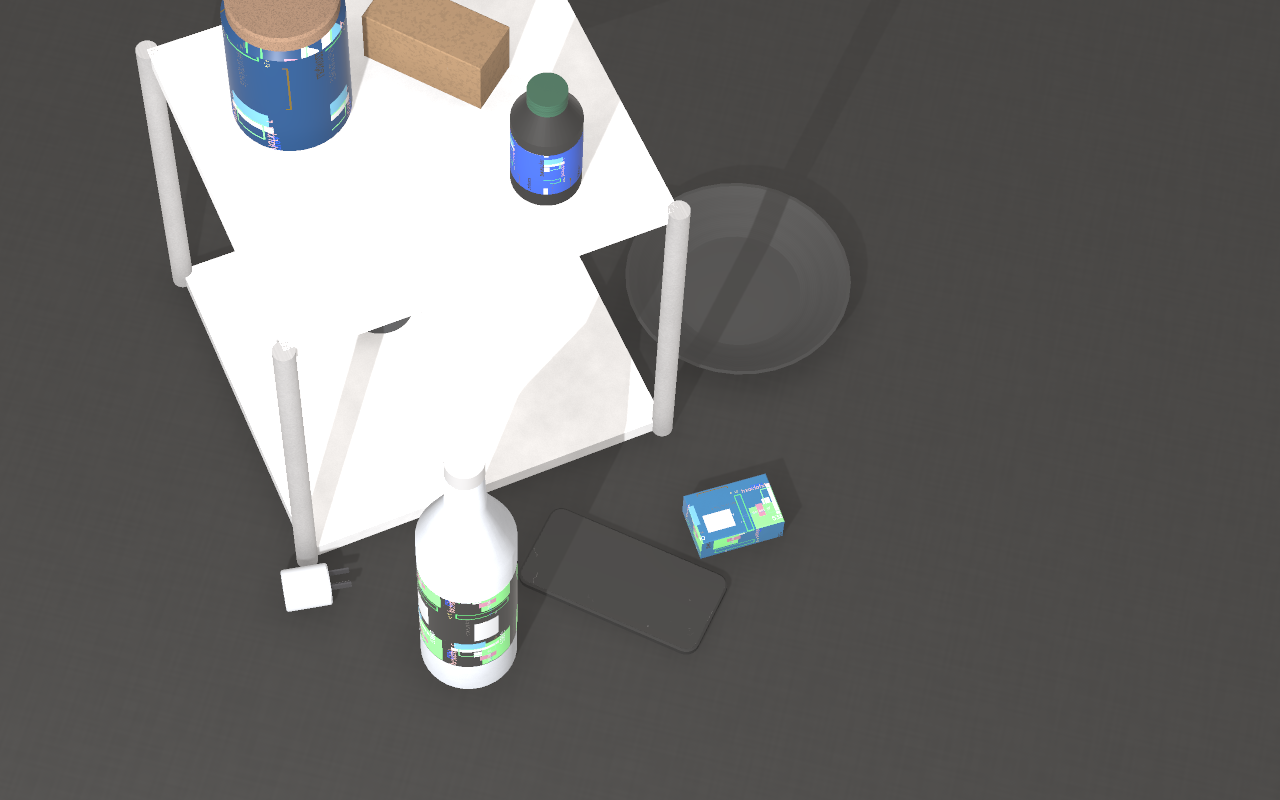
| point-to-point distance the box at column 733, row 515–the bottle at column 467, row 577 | 1 foot. |
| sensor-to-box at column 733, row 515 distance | 9 feet. |
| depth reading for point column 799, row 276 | 9 feet. |
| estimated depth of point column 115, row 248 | 9 feet. |
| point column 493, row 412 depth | 9 feet. |
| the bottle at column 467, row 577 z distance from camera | 8 feet. |
